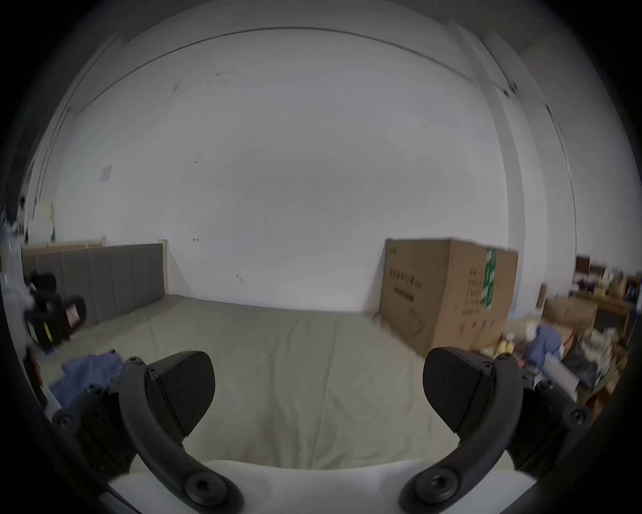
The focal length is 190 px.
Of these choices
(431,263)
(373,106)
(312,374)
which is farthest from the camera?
(373,106)

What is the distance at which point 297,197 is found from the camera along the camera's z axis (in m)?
1.098

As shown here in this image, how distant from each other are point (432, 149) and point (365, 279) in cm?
111.6

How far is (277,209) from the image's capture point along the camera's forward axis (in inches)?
43.09

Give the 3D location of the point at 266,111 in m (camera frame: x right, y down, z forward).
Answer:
(-0.374, -1.003, 1.025)

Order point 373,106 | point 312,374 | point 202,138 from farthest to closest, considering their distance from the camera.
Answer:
1. point 373,106
2. point 202,138
3. point 312,374

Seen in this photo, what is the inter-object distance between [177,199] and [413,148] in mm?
1696

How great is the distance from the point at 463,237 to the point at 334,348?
4.228ft

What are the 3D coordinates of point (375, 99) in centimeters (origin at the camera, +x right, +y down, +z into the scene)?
(41.0, -119.1, 107.4)

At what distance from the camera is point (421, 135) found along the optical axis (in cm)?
112.2

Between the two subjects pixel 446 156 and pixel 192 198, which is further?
pixel 446 156

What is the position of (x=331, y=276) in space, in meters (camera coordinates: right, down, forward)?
(0.066, 0.118, 1.157)

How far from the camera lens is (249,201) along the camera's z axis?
1.075m

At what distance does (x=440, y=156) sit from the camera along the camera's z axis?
3.761 ft

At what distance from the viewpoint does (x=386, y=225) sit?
3.801 feet

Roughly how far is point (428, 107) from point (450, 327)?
1671 millimetres

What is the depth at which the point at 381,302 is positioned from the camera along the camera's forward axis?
3.858ft

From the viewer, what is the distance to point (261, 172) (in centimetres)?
106.5

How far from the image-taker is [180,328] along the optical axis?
650 mm

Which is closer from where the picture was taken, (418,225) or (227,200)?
(227,200)

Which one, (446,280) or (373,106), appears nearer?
(446,280)

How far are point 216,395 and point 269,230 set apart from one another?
0.907m

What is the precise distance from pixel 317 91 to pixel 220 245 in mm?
1282
